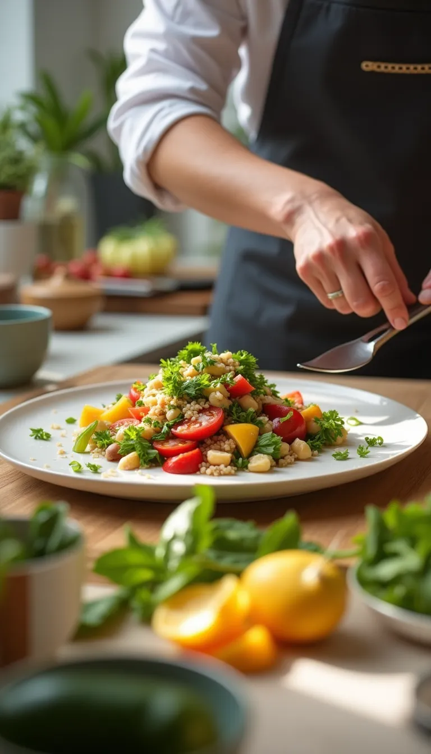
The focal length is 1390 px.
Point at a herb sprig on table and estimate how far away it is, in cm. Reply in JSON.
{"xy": [186, 557], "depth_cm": 90.7}
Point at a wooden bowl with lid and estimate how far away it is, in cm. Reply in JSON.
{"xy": [65, 299], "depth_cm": 201.3}
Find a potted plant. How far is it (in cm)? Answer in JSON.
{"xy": [57, 166], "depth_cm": 269.2}
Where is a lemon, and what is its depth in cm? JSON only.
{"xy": [296, 595], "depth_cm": 87.1}
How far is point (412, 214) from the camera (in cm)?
171.3
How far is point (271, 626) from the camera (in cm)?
87.9
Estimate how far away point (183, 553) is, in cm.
90.8
